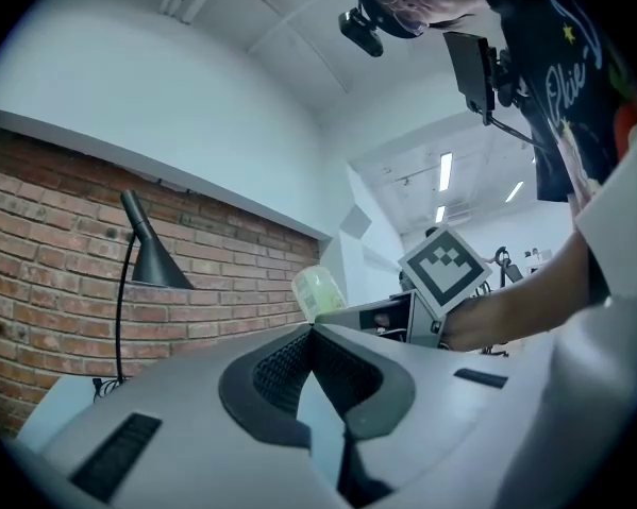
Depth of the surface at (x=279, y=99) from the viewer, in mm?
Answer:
around 990 mm
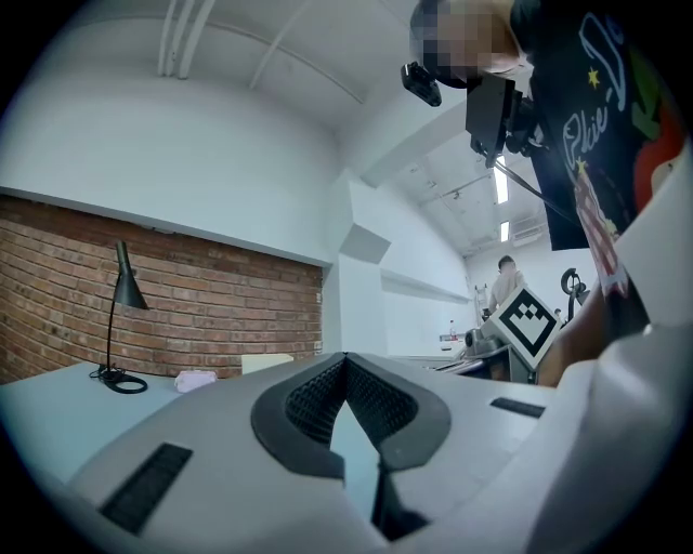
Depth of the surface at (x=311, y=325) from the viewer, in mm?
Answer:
around 962 mm
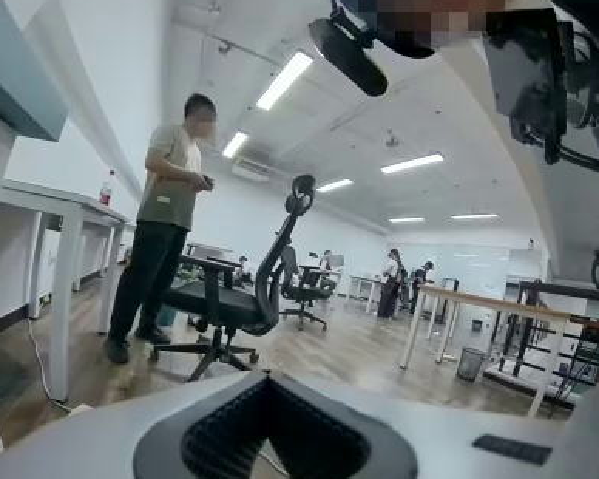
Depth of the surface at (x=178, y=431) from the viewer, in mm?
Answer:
around 52 mm
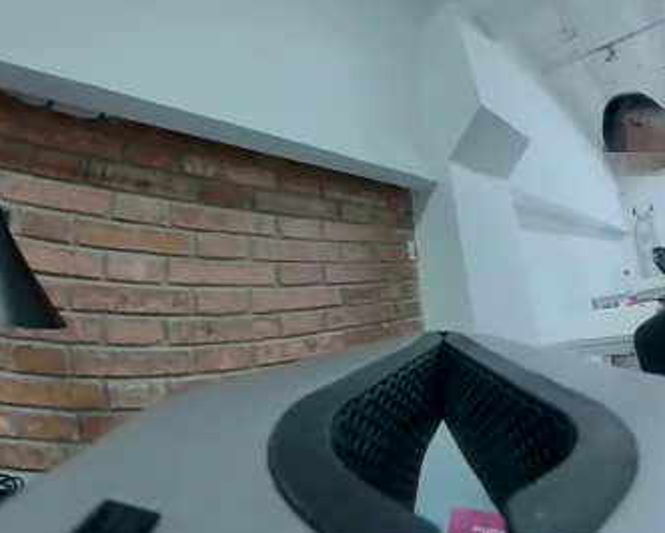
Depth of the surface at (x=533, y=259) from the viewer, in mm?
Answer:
around 1499 mm
